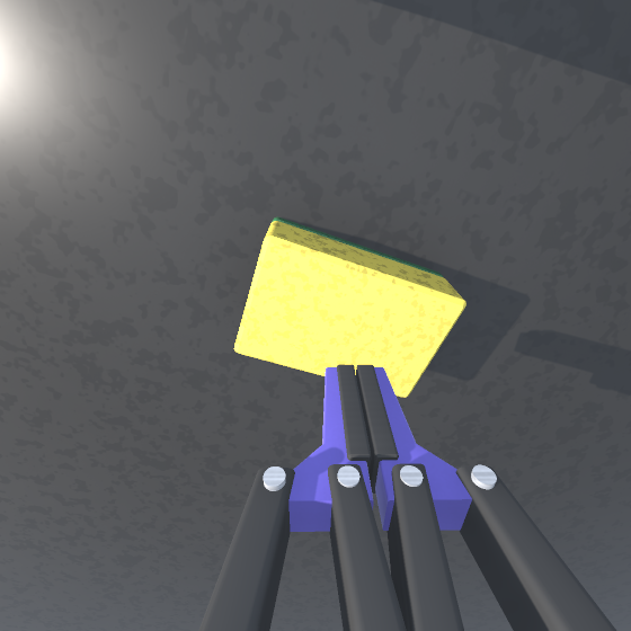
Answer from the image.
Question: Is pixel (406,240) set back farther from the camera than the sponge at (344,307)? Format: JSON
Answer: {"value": true}

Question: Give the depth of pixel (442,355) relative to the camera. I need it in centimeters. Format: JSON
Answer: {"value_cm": 19.0}

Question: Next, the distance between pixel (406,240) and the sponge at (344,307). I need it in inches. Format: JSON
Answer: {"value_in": 1.9}

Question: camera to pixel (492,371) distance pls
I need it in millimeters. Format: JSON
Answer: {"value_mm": 196}

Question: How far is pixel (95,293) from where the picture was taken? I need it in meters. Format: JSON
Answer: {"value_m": 0.169}

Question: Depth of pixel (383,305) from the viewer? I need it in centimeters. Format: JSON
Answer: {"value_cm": 13.6}

